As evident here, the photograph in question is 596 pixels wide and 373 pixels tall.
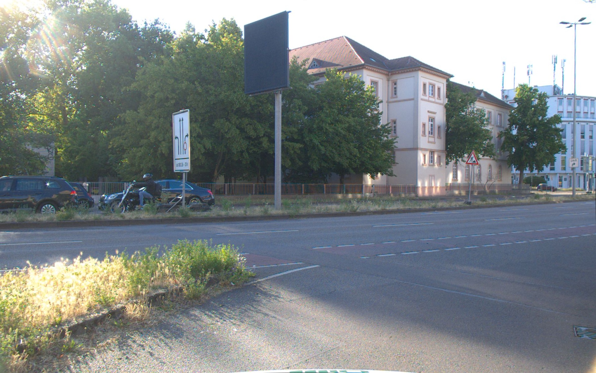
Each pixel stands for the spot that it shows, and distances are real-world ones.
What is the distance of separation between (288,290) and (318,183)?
42.8 metres

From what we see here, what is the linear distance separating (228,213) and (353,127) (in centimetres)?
2548

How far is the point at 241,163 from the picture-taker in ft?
129

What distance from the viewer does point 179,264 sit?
7.00 metres

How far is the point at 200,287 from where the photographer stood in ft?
21.7

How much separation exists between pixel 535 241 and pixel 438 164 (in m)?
42.7

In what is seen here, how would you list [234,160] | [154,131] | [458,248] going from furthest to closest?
1. [234,160]
2. [154,131]
3. [458,248]

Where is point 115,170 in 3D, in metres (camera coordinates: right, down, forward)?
(-15.25, -1.00, 40.87)

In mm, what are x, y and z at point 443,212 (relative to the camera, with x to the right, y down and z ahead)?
(6471, 1269, 23120)

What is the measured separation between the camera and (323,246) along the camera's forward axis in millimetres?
11711

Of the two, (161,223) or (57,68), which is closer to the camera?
(161,223)

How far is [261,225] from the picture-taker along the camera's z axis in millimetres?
16059

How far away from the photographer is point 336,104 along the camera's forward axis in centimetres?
4098

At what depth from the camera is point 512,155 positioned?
73320 mm

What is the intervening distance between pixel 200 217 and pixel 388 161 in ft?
101

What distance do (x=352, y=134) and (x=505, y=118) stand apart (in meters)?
46.8

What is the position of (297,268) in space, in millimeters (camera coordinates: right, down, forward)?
(-92, 1415, 8762)

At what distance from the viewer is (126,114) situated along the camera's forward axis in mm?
37693

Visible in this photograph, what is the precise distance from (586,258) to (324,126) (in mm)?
27878

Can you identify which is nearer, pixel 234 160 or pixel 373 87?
pixel 234 160

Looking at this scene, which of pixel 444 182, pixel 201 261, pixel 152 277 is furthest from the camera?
pixel 444 182

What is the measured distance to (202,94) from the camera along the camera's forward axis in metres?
34.0

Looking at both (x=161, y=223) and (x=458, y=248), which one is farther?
(x=161, y=223)
